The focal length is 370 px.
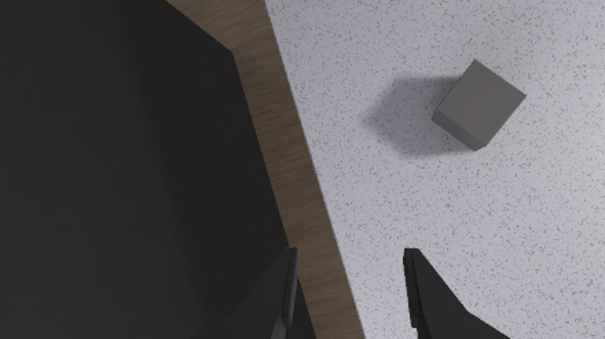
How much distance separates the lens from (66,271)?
0.492 meters

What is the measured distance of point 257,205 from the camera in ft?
3.674

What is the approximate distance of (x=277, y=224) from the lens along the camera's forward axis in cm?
121.7

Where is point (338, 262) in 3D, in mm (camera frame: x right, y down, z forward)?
(124, 311, 1212)

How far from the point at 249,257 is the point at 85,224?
0.473 m

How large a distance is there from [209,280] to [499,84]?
650 millimetres

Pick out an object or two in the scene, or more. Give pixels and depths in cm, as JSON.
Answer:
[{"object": "block", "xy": [477, 106], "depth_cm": 31.6}]

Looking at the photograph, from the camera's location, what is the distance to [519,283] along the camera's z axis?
1.144 feet

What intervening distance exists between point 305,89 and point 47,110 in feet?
1.210

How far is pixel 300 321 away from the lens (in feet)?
3.733

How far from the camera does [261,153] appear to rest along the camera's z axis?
1.300m

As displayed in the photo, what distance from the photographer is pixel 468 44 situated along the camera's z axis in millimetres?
373

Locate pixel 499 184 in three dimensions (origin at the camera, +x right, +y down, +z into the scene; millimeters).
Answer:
(202, 16, 358)

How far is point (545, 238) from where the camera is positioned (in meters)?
0.344
